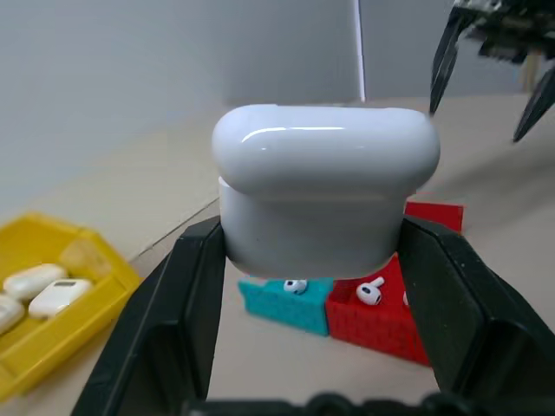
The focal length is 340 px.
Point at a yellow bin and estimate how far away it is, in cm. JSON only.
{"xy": [35, 346], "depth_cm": 23.1}
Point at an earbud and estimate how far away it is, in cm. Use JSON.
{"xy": [368, 294], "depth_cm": 25.0}
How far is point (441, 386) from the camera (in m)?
0.071
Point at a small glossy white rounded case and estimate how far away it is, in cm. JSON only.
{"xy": [318, 179], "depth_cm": 7.4}
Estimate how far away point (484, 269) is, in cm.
6.8
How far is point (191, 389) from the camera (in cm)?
6.7
